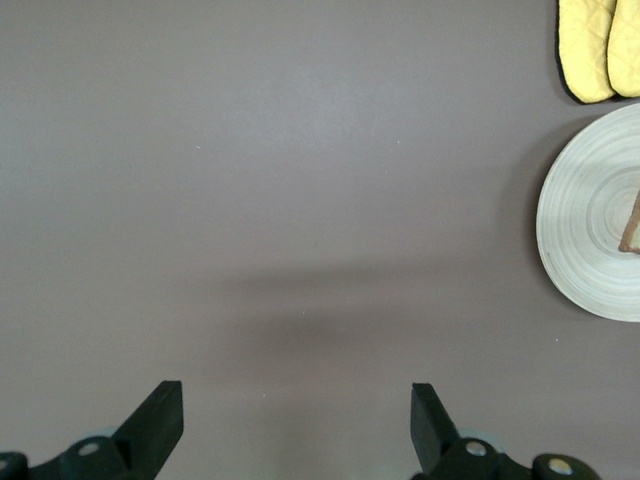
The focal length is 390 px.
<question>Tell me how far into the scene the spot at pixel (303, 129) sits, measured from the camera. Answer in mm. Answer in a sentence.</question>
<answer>The estimated depth of the spot at pixel (303, 129) from the camera is 531 mm.</answer>
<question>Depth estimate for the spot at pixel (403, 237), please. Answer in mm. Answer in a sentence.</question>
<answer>From the viewpoint of this photo, the spot at pixel (403, 237) is 556 mm away.</answer>
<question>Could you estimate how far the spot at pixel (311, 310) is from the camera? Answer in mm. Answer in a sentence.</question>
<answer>The spot at pixel (311, 310) appears at a camera distance of 574 mm.</answer>
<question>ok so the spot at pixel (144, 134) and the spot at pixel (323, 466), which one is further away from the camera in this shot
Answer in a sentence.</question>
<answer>Of the two, the spot at pixel (144, 134) and the spot at pixel (323, 466), the farther is the spot at pixel (323, 466).</answer>
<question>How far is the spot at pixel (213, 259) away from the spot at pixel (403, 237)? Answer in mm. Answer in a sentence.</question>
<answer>The distance separating the spot at pixel (213, 259) and the spot at pixel (403, 237) is roughly 276 mm.</answer>
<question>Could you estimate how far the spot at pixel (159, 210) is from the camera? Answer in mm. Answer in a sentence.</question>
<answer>The camera is separated from the spot at pixel (159, 210) by 551 mm.</answer>
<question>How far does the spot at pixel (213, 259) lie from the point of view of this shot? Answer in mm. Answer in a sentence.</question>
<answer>From the lens, the spot at pixel (213, 259) is about 562 mm away.</answer>
